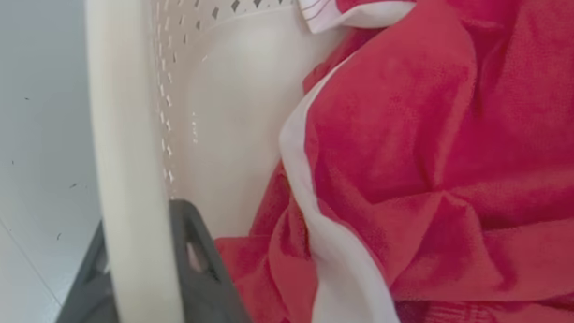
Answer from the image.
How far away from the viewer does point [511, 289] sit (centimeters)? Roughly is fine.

Point [511, 289] sits about 18 centimeters away.

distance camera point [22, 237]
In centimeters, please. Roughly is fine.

I'd estimate 18 centimeters.

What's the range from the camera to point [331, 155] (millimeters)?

Close to 199 millimeters.

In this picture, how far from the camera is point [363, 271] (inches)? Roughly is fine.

I'd estimate 6 inches.

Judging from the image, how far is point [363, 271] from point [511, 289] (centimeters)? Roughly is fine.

Somewhere around 6 centimeters.

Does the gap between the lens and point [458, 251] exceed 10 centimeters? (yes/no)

Yes

